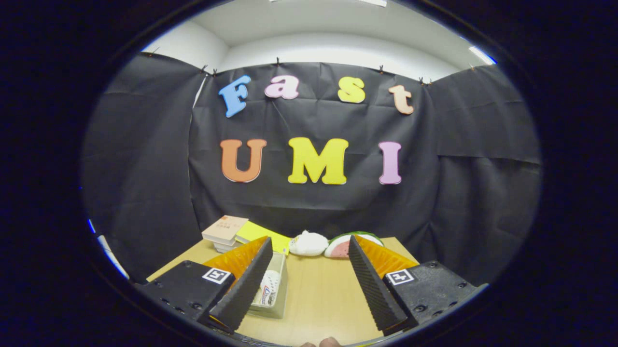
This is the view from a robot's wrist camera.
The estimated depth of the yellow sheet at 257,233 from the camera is 26 in.
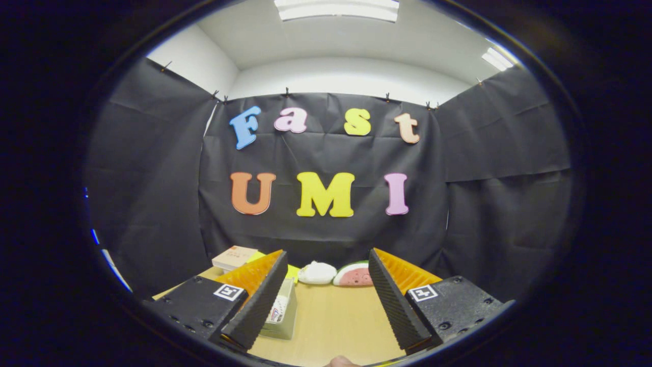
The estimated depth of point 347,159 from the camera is 40 in.
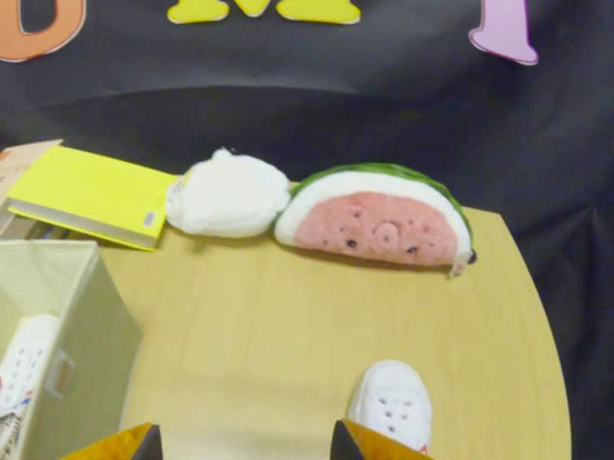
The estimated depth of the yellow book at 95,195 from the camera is 19 in.
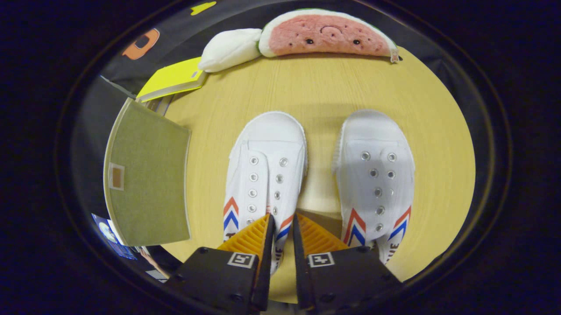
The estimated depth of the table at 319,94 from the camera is 7 in.
